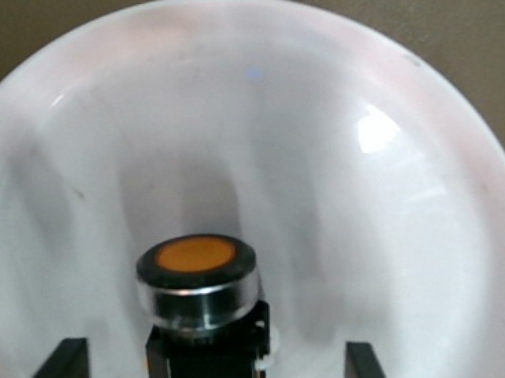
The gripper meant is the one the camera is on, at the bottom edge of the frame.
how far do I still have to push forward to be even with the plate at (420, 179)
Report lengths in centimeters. 0.5
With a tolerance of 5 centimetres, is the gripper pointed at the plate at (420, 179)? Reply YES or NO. NO
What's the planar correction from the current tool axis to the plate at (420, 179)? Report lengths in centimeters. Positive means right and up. [6.1, 5.6]
